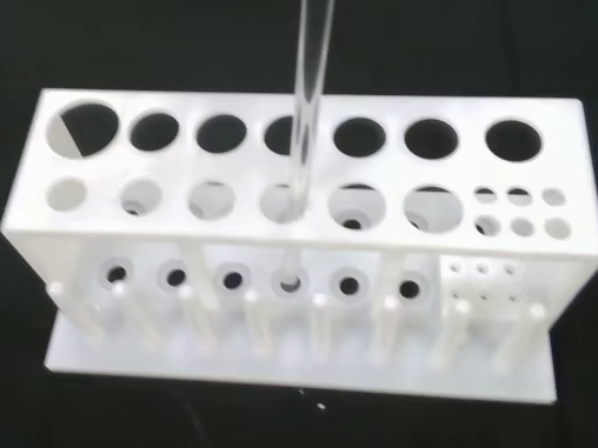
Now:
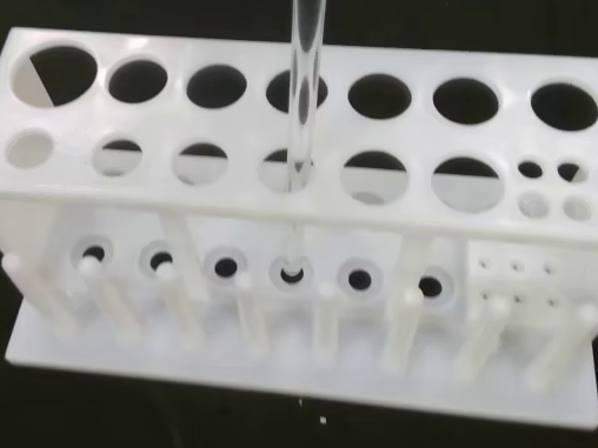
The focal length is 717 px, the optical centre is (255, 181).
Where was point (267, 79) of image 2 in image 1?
[265, 126]
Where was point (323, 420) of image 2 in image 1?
[321, 406]
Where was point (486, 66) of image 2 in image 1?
[448, 108]
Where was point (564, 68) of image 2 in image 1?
[512, 108]
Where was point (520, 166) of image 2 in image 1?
[477, 192]
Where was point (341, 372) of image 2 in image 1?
[337, 366]
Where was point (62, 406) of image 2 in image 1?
[99, 407]
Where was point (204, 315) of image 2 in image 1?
[216, 323]
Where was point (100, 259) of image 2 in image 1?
[125, 280]
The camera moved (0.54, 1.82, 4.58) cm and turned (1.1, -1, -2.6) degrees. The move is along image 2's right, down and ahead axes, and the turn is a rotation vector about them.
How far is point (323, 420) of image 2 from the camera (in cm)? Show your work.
Same point in image 1: (321, 406)
Lens distortion: small
With the camera's turn undone = (321, 406) rotated by (-1.1, 1, 2.6) degrees = (323, 425)
Parallax in y = 425 − 420 = 5 px, too small to triangulate
Estimated depth ≈ 27.6 cm
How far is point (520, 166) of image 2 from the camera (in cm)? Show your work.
Same point in image 1: (477, 192)
Lens distortion: small
With the camera's turn undone = (477, 192) rotated by (-1.1, 1, 2.6) degrees = (490, 216)
Parallax in y = 216 − 166 = 50 px
Pixels from centre = 216 − 181 = 35 px
Depth = (focal length × move down − pixels from centre × move ahead) / parallax = (717 × 1.82 − 35 × 4.58) / 50 = (1304.94 − 160.3) / 50 = 1144.64 / 50 = 22.9 cm
